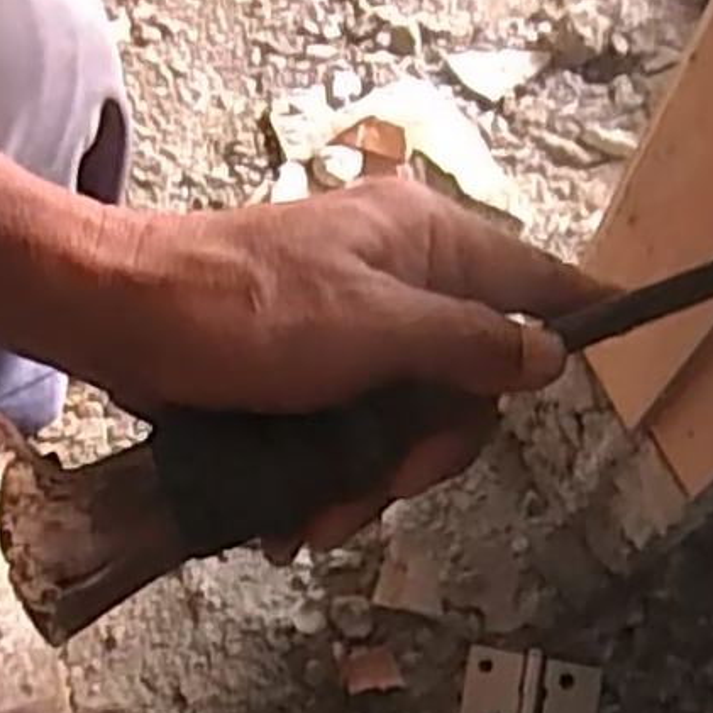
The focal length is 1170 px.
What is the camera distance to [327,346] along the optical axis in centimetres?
28.6

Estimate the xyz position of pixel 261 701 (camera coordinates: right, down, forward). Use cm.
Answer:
(-5.0, 18.3, 61.2)

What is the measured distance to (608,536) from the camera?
60.2 cm

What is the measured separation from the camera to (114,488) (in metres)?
0.29

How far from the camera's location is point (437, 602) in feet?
2.04

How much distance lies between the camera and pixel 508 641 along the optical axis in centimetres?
61.3

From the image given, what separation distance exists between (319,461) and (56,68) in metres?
0.15

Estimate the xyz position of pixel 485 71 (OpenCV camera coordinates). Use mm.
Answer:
(88, -195, 816)

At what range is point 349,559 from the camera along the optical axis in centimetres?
63.7

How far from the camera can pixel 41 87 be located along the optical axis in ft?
1.18

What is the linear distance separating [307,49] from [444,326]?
0.57 meters

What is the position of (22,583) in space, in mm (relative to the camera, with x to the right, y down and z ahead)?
(-79, 54, 271)

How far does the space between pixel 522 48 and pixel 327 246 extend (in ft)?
1.93

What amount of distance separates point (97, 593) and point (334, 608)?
1.159ft

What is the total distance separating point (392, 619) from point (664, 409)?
0.21 m

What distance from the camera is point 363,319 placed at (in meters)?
0.29

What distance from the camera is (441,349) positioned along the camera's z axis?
29.8cm

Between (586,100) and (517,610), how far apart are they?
14.79 inches
